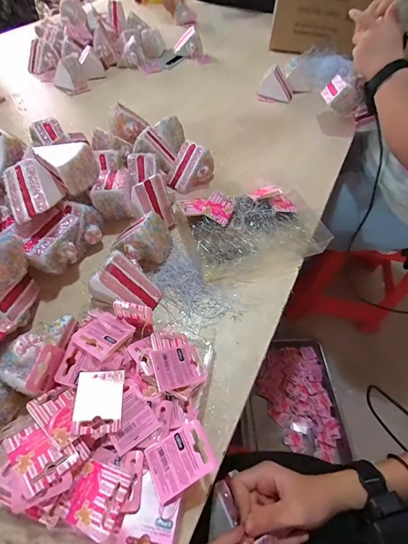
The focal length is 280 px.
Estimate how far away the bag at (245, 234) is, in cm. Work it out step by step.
Endpoints: (185, 248), (324, 224)
True size: about 22.9 cm
Size in the image = sqrt((324 - 185)^2 + (248 - 224)^2) = 141 px
Depth = focal length * true size / size in the image = 280 * 22.9 / 141 = 45.5 cm
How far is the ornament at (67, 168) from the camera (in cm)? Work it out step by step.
Endpoints: (33, 147), (78, 195)
True size: about 9.9 cm
Size in the image = sqrt((78 - 33)^2 + (195 - 147)^2) = 66 px
Depth = focal length * true size / size in the image = 280 * 9.9 / 66 = 42.0 cm
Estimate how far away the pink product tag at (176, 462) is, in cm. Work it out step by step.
Endpoints: (151, 479), (209, 442)
True size: about 6.3 cm
Size in the image = sqrt((209 - 151)^2 + (479 - 442)^2) = 69 px
Depth = focal length * true size / size in the image = 280 * 6.3 / 69 = 25.6 cm
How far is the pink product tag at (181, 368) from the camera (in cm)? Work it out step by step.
Endpoints: (154, 374), (200, 362)
True size: about 5.4 cm
Size in the image = sqrt((200 - 154)^2 + (374 - 362)^2) = 48 px
Depth = focal length * true size / size in the image = 280 * 5.4 / 48 = 31.5 cm
